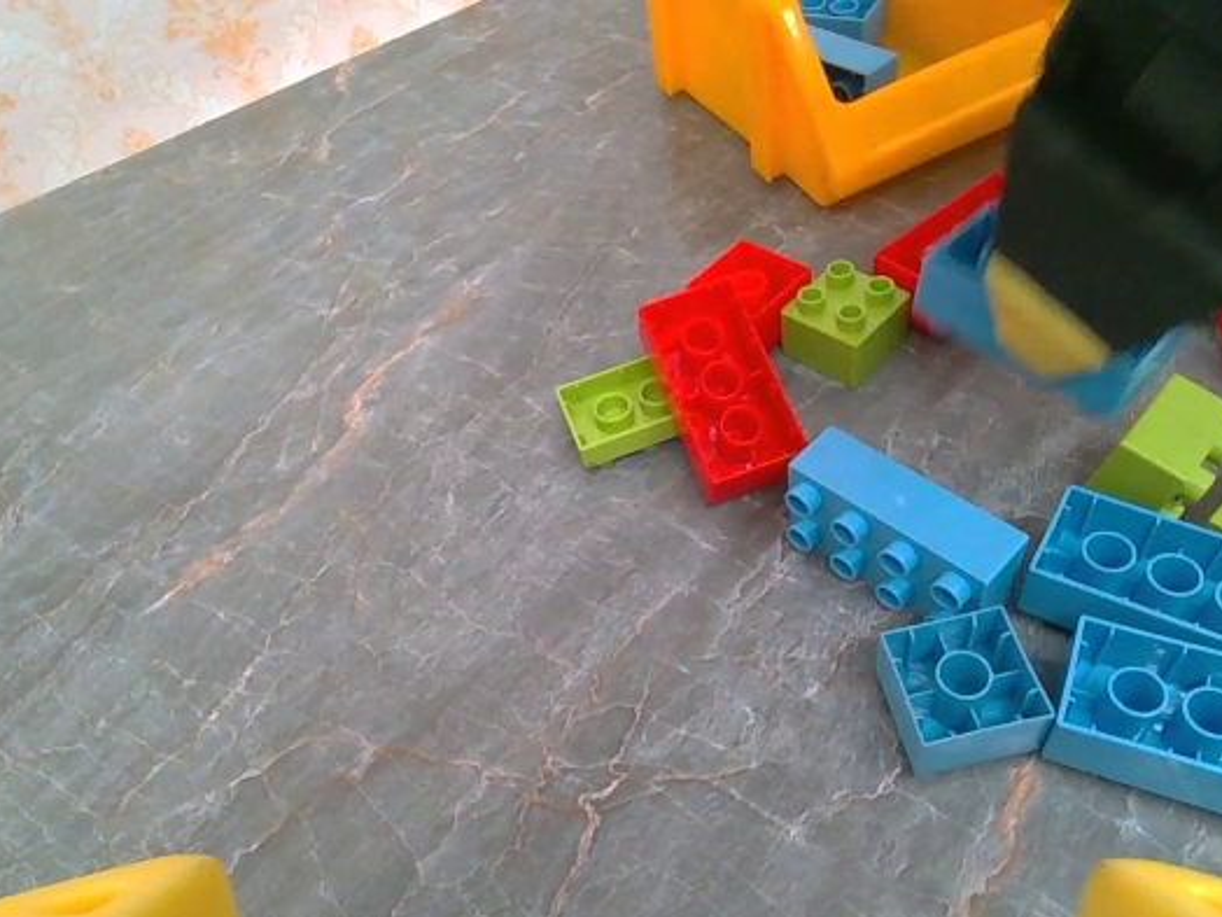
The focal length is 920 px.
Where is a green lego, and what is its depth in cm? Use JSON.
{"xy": [847, 320], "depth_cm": 29.7}
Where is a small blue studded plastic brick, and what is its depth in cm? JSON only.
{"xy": [966, 698], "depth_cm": 21.6}
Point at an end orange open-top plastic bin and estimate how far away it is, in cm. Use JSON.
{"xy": [742, 57], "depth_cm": 36.1}
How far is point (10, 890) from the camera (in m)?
0.250
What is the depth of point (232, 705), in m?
0.274
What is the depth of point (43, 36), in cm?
46.0
